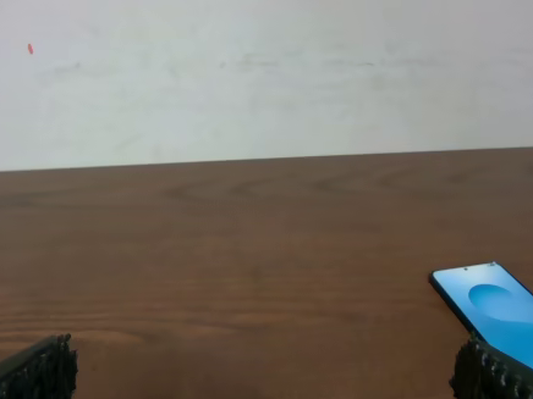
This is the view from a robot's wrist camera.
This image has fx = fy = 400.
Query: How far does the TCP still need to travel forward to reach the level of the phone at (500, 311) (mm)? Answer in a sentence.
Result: It's 191 millimetres.
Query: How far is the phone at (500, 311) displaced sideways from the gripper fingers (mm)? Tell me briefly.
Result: 193 millimetres right.
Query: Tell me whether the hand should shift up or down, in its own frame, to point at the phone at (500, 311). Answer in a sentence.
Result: Move the gripper down.
